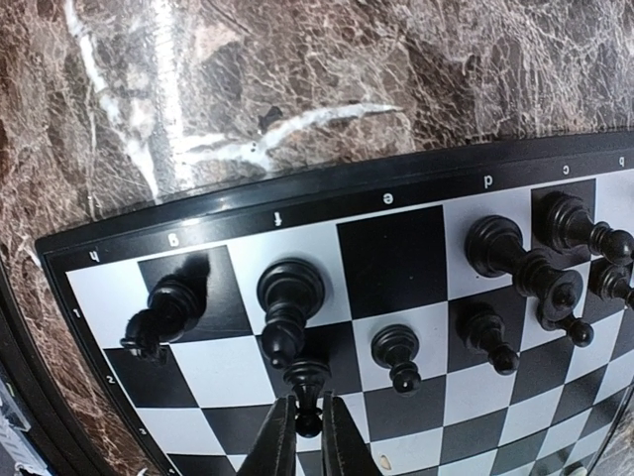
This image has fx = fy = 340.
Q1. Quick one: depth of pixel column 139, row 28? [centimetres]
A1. About 9.0 cm.

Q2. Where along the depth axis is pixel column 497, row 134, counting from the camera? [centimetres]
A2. About 10.1 cm.

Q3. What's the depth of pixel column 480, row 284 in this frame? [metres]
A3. About 0.099 m.

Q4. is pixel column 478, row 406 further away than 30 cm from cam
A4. No.

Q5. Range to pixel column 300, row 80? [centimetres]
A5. About 9.7 cm.

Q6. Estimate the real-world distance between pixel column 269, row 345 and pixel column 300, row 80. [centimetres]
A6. About 7.7 cm.

